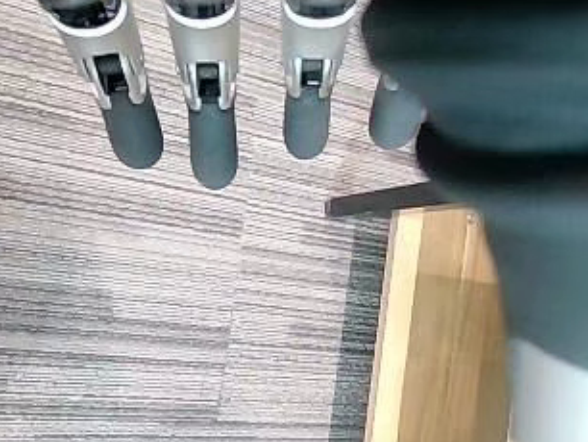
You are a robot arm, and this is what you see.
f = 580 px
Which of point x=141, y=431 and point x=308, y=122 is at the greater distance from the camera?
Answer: point x=141, y=431
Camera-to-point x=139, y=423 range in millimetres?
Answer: 539 mm
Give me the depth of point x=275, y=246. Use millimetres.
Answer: 612 mm
